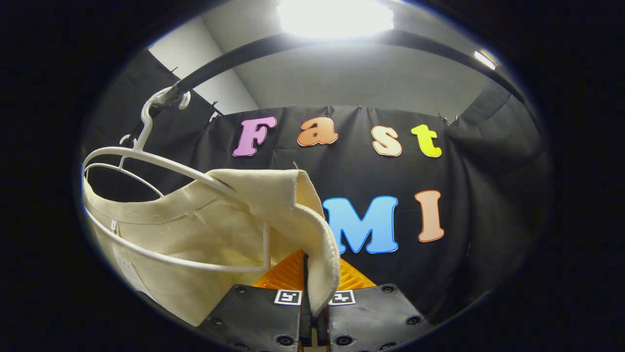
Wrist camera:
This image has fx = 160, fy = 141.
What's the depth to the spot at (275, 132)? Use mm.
Around 1020 millimetres.
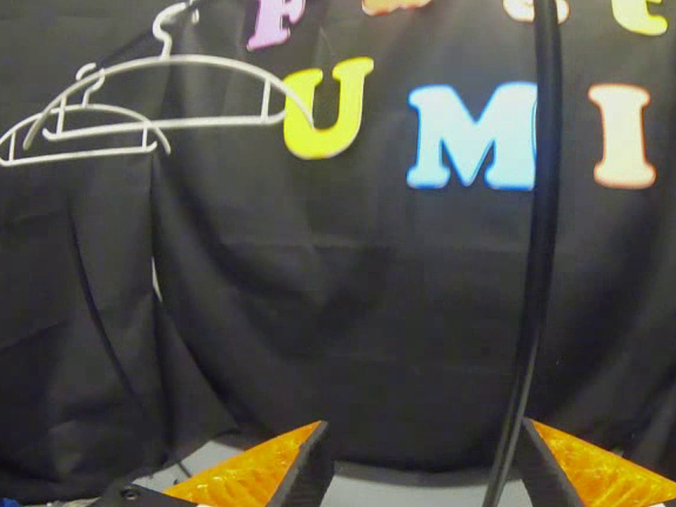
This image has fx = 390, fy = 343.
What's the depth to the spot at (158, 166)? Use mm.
Around 1413 millimetres.
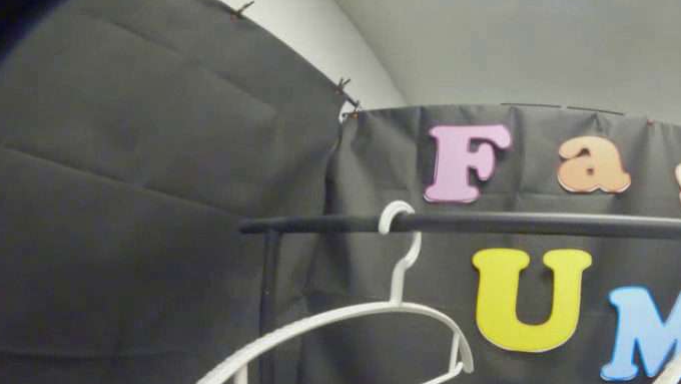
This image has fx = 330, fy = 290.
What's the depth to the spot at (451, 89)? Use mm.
Around 2542 millimetres.
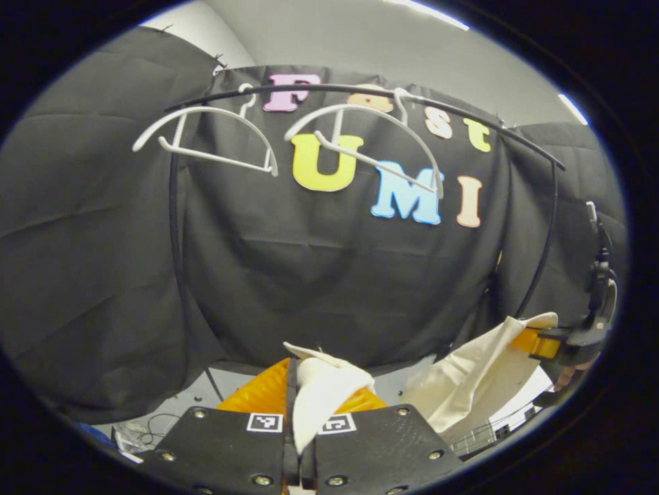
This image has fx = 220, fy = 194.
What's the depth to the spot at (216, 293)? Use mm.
Around 1108 millimetres.
